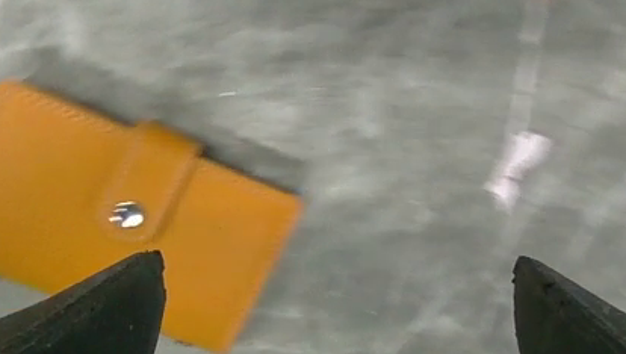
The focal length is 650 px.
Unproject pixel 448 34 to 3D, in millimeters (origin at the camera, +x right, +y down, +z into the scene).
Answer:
(47, -49, 221)

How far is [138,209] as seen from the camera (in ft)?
0.729

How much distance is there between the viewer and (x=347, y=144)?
23.8 centimetres

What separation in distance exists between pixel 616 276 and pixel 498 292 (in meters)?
0.050

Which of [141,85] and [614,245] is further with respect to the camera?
[614,245]

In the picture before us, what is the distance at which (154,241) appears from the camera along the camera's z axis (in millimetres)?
230

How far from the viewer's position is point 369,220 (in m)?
0.251

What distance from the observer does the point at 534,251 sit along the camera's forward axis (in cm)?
25.7

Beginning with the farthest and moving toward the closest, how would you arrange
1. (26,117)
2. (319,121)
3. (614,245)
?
1. (614,245)
2. (319,121)
3. (26,117)

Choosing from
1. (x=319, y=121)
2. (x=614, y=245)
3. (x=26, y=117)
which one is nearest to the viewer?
(x=26, y=117)

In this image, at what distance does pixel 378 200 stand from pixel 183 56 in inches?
3.43

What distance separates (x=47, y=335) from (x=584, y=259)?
220mm

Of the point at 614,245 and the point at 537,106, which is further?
the point at 614,245

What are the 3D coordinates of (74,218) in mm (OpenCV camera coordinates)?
(-80, 14, 227)

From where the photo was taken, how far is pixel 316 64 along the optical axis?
226 mm

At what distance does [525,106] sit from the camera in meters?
0.232

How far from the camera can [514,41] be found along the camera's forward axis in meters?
0.222

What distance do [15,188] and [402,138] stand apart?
0.133 metres

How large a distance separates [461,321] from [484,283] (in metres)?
0.020

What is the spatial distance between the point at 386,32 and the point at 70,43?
105 mm

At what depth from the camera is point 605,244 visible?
25.5 cm

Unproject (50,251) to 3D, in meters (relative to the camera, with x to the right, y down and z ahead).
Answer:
(-0.091, 0.026, 0.234)
